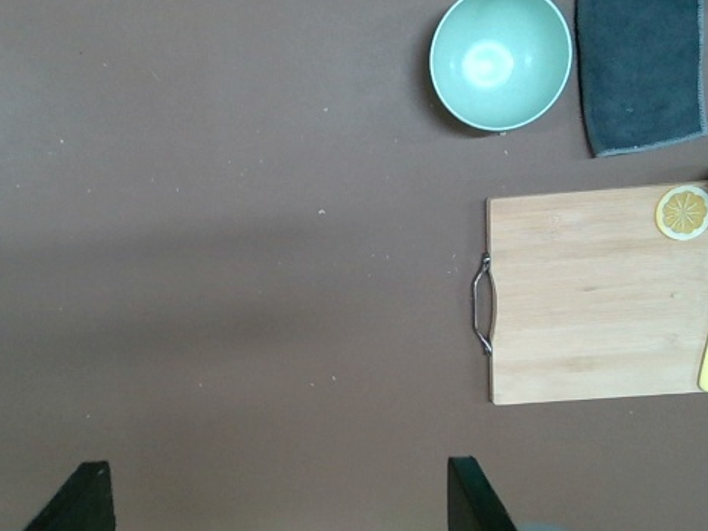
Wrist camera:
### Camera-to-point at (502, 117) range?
Roughly 57.6 centimetres.

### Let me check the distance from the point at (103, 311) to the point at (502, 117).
Roughly 48.4 centimetres.

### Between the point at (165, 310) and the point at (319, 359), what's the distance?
Roughly 18.4 centimetres.

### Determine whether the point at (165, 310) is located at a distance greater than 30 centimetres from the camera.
Yes.

